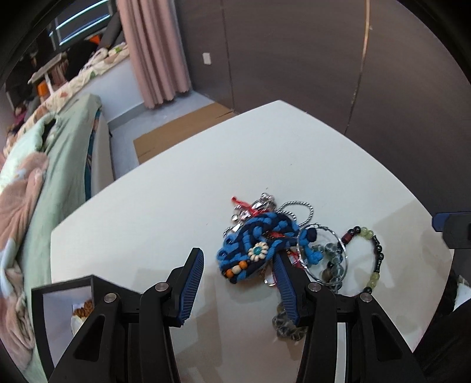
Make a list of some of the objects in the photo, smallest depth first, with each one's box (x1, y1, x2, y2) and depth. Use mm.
blue braided bracelet: [216, 212, 322, 284], 121 mm
silver bangle: [275, 200, 314, 231], 160 mm
brown cardboard sheet: [134, 103, 236, 164], 995 mm

